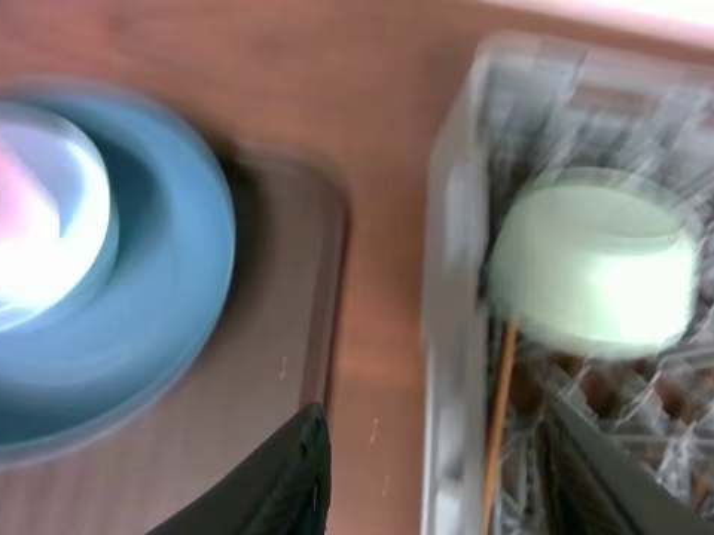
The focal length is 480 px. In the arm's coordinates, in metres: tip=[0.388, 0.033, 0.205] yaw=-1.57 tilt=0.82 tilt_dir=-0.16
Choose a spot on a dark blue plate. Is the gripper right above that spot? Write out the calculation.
Dark blue plate: pixel (54, 381)
Where the gripper would land: (365, 450)
Offset right in the picture ≈ -0.178 m
Offset up in the picture ≈ 0.034 m
Picture right, in the arm's axes = (cos(yaw), sin(yaw)) = (cos(-1.57), sin(-1.57)) = (0.001, -1.000)
Picture up, in the arm's axes = (-sin(yaw), cos(yaw)) = (1.000, 0.001)
Move = offset right × picture right + offset up × picture up = -0.178 × (0.001, -1.000) + 0.034 × (1.000, 0.001) = (0.034, 0.178) m
New position = tip + move = (0.388, 0.033) + (0.034, 0.178) = (0.422, 0.211) m
Length of the move = √(0.034² + 0.178²) = 0.181 m
Lined up (within 0.02 m)? 0.181 ≥ 0.02, so no
